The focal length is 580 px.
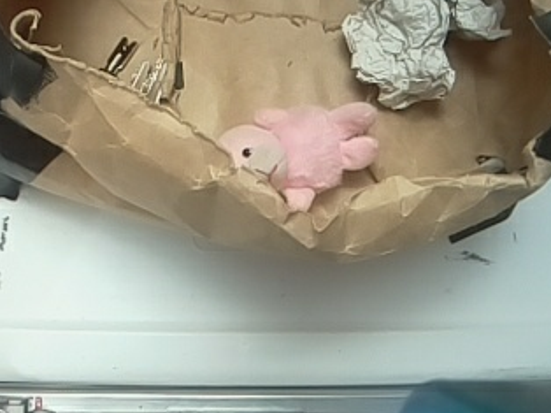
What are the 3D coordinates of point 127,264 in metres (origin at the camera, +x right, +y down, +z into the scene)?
(-0.074, 0.029, 0.286)

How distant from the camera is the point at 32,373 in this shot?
0.884 feet

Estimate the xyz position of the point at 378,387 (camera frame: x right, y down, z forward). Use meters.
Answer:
(0.052, 0.091, 0.301)

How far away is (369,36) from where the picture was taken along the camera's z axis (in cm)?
30.7

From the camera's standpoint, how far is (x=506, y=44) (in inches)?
11.99

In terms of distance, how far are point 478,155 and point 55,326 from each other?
0.747 ft

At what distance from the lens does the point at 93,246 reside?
0.934 ft

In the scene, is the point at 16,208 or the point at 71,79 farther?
the point at 16,208

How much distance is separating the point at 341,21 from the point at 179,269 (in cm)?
15.8

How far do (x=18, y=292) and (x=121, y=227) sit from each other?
6.3cm

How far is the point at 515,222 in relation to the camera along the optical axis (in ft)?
1.063

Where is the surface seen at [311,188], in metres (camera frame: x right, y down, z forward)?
(0.018, -0.009, 0.291)

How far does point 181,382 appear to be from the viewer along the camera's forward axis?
0.926ft

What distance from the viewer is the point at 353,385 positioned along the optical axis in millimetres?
299

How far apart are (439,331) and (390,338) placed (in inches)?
1.01

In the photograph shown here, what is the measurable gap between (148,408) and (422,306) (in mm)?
147

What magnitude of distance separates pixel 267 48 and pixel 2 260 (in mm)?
179

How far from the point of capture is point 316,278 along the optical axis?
30.2cm

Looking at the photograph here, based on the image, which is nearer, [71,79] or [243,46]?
[71,79]

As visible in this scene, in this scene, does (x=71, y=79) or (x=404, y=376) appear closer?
(x=71, y=79)

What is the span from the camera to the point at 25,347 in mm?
270
